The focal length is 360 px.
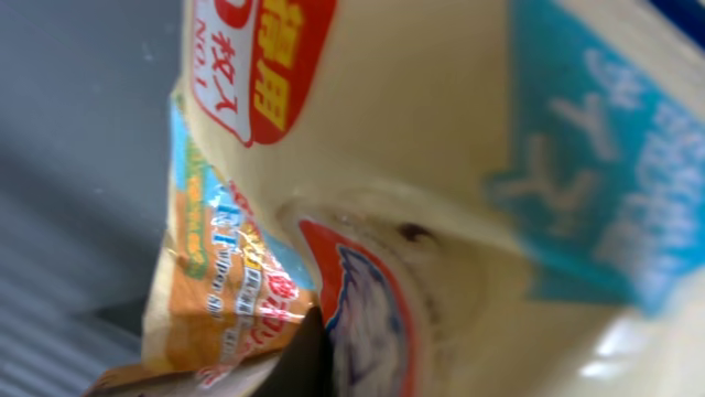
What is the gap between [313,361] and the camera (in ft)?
0.23

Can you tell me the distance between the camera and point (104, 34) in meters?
0.11

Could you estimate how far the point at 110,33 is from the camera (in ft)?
0.35

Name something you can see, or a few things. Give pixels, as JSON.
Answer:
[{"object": "packet", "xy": [364, 165]}]
